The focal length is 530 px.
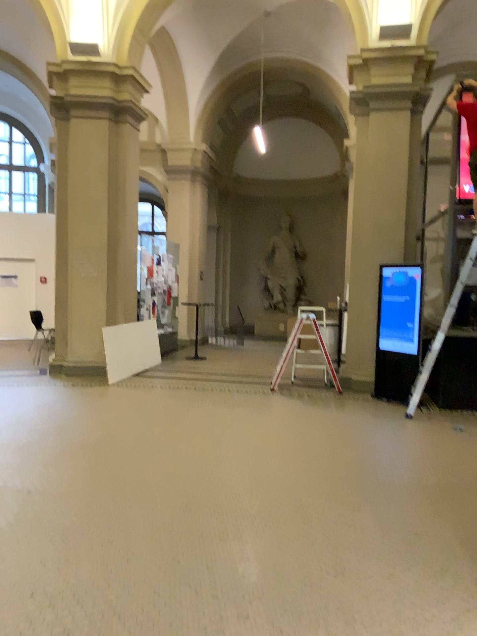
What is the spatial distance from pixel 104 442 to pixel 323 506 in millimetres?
2131

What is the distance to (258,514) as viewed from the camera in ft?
11.2

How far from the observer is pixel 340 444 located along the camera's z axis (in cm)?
494

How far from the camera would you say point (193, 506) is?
11.5 feet

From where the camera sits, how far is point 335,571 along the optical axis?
276 cm

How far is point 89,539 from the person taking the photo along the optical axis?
3018 millimetres

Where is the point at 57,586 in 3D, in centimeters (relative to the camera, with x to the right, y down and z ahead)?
(-88, 131, 256)

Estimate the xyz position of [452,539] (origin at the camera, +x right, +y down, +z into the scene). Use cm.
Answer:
(127, 133, 316)

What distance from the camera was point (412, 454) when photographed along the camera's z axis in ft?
15.4

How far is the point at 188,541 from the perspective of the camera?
303 centimetres

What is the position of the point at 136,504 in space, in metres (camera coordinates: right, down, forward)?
(-0.68, 1.25, 3.50)

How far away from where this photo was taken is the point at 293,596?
2537mm

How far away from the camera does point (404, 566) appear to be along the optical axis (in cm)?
283

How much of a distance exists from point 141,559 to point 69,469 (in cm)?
148
